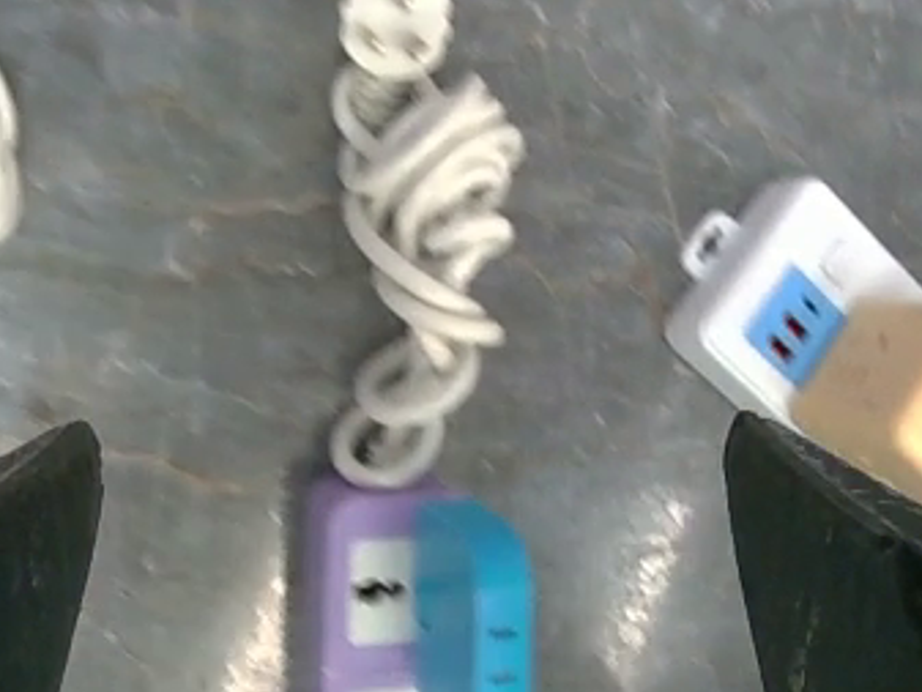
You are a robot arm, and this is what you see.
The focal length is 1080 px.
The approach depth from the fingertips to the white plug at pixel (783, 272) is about 18 cm.
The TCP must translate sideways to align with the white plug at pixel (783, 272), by 13 cm to the right.
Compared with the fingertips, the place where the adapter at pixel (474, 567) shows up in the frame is lower.
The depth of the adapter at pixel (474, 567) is 29 cm.
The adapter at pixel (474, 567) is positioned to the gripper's right.
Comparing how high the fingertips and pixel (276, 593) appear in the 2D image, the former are higher.
